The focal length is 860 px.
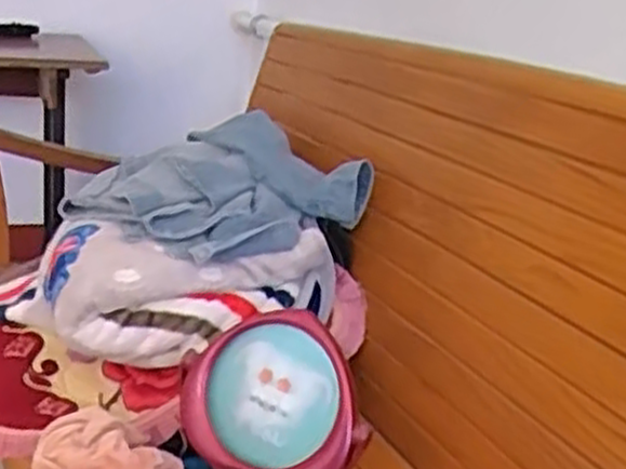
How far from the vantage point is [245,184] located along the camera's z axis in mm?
1209

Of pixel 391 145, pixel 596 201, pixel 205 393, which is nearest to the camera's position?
pixel 596 201

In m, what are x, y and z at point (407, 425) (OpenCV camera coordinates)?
(0.116, 0.236, 1.069)

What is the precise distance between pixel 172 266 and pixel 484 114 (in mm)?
433

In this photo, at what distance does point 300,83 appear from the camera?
1669 millimetres

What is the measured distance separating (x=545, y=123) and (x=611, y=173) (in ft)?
0.417

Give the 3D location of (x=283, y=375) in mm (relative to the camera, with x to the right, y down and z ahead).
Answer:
(-31, 151, 926)

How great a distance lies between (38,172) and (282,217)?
1231mm

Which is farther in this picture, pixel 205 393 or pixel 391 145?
pixel 391 145

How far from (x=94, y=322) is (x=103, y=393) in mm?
109

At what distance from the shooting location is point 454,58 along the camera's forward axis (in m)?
1.144

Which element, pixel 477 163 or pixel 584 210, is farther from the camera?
pixel 477 163

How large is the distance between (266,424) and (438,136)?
0.458m

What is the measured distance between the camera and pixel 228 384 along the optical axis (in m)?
0.950

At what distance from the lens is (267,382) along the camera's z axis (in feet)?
3.056

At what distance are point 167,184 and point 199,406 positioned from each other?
377 mm

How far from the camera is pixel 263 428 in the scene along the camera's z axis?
93.3 centimetres

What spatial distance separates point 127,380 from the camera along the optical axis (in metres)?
1.133

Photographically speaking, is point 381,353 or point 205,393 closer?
point 205,393

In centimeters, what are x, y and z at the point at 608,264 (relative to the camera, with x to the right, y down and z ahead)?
(28.2, 2.8, 83.0)

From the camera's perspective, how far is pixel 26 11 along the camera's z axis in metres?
2.107

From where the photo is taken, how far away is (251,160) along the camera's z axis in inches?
48.75

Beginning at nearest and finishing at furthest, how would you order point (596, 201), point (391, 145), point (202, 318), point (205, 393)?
1. point (596, 201)
2. point (205, 393)
3. point (202, 318)
4. point (391, 145)
